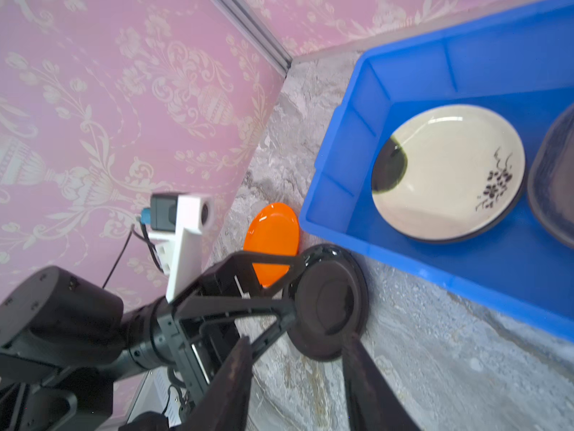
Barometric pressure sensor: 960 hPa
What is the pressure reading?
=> 960 hPa
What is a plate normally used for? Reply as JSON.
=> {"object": "plate", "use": "serving and holding food"}
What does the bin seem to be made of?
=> It seems to be made of plastic.
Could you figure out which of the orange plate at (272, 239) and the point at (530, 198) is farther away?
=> orange plate at (272, 239)
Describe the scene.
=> A robot arm with a black gripper reaches over a grey, marble-patterned surface near dark and orange dishes. A blue bin on the right holds a cream plate with dark markings and another dark dish. Pink floral wallpaper covers the wall behind.
